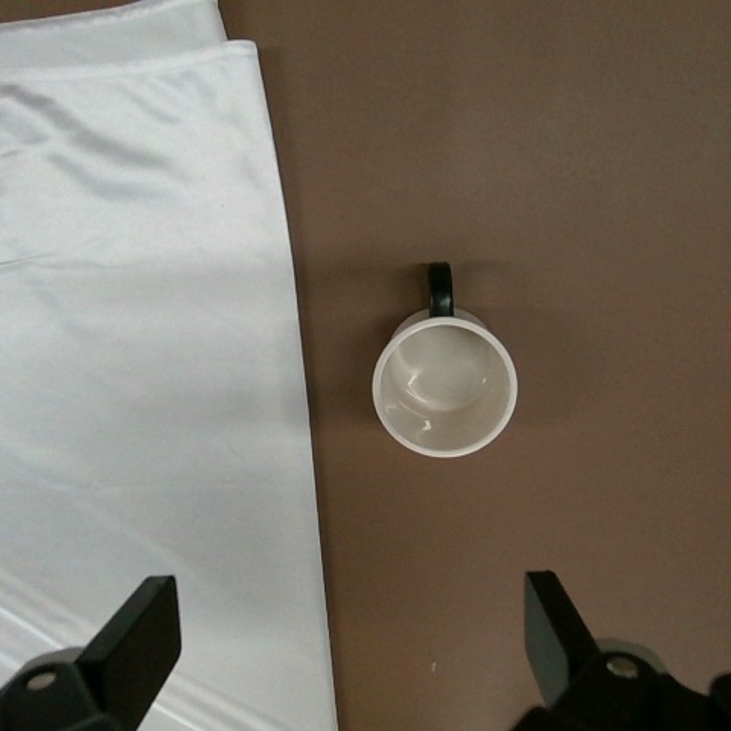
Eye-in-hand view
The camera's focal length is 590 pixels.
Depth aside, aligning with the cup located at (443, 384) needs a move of 55 millimeters to the right and 11 millimeters up.
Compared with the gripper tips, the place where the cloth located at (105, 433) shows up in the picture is higher.
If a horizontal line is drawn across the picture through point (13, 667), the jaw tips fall above it.
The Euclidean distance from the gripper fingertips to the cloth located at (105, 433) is 408 millimeters.
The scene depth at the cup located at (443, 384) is 469 millimeters.
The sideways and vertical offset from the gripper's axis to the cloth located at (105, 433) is 229 millimeters to the left and 35 millimeters down.
